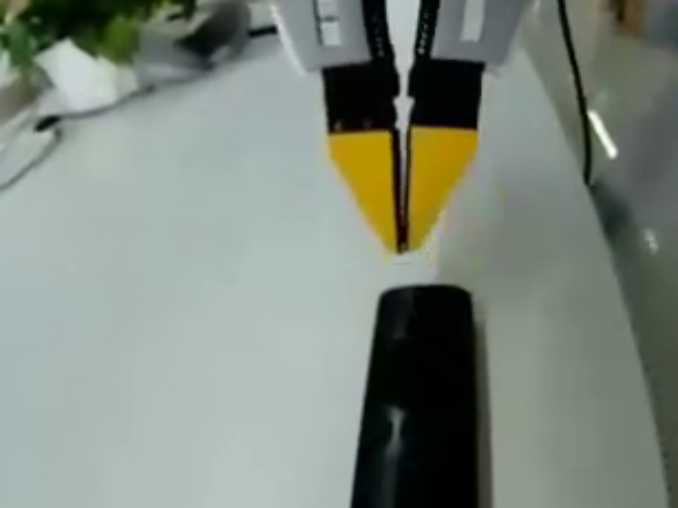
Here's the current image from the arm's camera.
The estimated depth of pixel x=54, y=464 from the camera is 16 cm.
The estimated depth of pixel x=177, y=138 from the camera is 40 cm.
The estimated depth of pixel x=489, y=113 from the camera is 33 cm.
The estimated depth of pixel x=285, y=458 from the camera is 15 cm.
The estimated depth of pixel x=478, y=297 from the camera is 19 cm.
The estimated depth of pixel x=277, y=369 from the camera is 18 cm.
